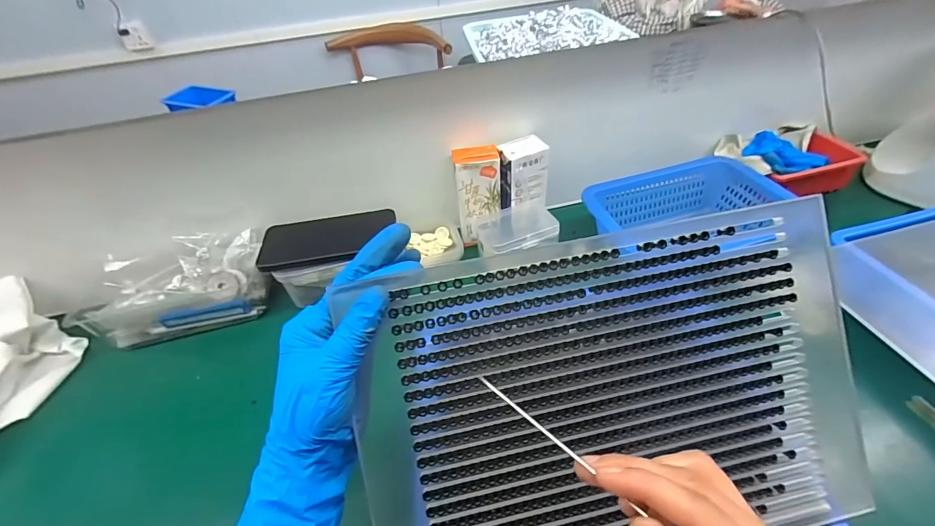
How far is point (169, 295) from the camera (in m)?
0.45
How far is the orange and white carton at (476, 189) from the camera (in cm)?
53.4
